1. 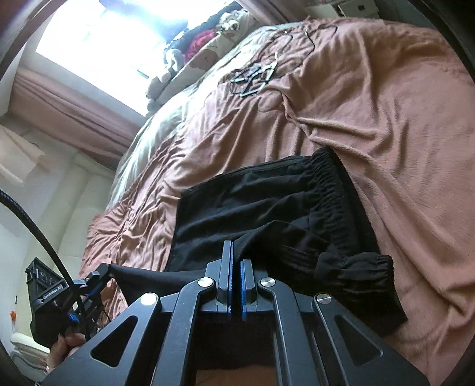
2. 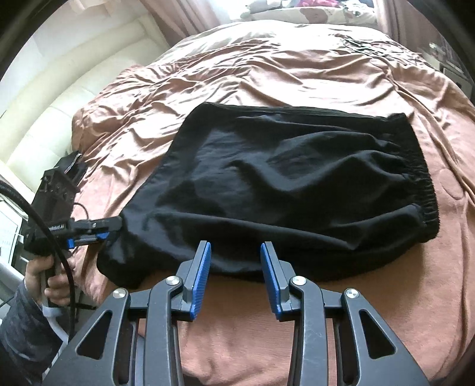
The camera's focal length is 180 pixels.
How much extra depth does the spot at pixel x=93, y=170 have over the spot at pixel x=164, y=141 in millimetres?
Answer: 113 millimetres behind.
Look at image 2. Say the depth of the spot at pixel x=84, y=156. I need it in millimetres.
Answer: Approximately 573 millimetres.
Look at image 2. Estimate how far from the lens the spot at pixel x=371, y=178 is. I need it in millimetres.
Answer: That's 137 millimetres.
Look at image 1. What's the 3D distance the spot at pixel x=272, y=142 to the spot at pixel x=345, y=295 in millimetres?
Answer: roughly 230 millimetres
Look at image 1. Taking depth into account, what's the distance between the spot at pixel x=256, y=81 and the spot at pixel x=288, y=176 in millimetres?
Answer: Close to 315 millimetres.
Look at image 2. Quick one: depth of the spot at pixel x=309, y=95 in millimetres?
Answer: 283 millimetres.
